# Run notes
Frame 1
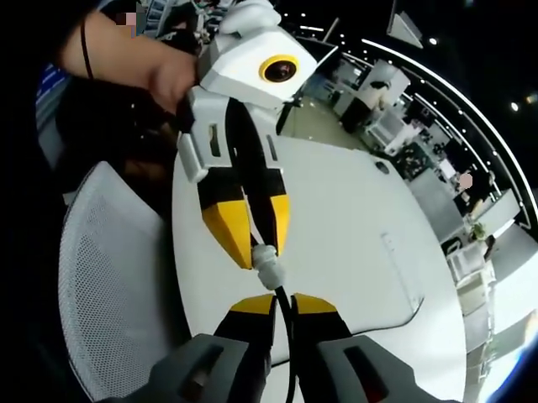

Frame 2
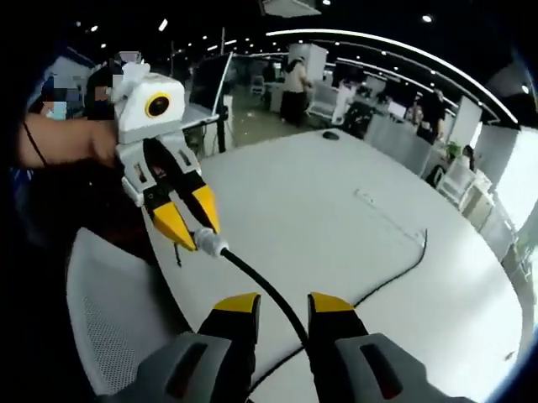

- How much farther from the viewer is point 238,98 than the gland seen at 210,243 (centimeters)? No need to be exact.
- 409 cm
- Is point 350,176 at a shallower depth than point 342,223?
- no
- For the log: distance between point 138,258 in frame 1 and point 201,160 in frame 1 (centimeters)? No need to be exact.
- 26 cm
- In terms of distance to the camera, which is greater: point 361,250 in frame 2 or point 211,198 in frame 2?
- point 361,250 in frame 2
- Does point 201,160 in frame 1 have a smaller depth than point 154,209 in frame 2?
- yes
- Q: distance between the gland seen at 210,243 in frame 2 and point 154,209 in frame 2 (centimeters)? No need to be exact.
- 6 cm
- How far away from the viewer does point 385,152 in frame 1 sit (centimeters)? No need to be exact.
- 225 cm
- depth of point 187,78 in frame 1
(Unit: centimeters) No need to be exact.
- 10 cm
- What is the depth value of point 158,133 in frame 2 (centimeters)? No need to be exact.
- 14 cm
